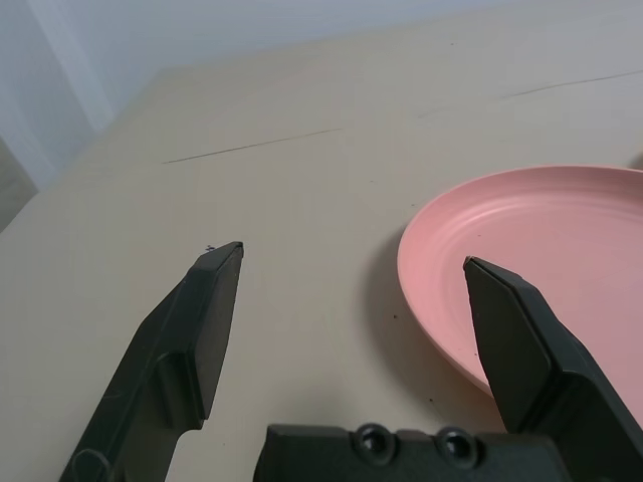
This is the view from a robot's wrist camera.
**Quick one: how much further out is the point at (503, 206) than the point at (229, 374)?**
~5.4 centimetres

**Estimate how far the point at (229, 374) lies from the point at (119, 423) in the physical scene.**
~14.6 centimetres

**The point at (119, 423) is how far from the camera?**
~6.5 centimetres

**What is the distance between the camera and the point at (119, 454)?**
~6.1 centimetres

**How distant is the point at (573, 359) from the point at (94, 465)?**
~8.8 centimetres

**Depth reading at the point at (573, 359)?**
~7.9 centimetres

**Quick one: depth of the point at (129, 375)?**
~7.3 centimetres

